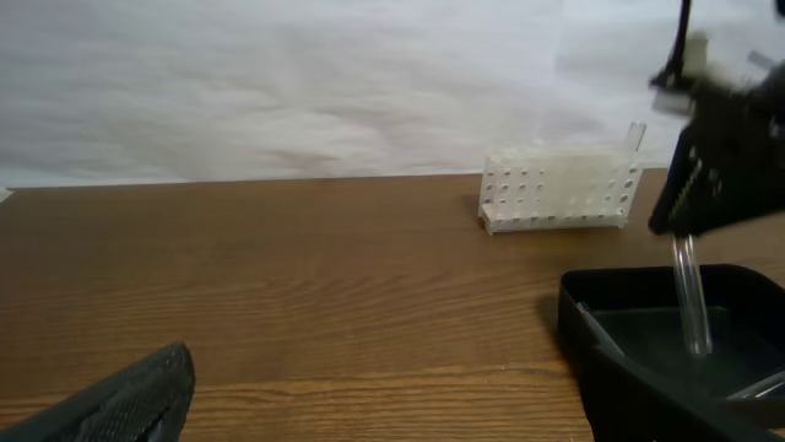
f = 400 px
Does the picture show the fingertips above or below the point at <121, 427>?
Above
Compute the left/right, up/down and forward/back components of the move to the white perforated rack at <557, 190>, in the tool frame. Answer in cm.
Right by 19.3 centimetres, then down by 9.9 centimetres, then forward by 36.8 centimetres
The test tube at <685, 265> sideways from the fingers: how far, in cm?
Right by 22.5 centimetres
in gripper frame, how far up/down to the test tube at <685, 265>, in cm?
Down by 8.9 centimetres
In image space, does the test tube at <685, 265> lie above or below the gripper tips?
Above
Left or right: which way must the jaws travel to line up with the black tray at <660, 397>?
Right
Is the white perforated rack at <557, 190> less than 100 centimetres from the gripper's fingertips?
Yes
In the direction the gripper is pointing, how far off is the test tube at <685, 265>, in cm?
19.1 centimetres
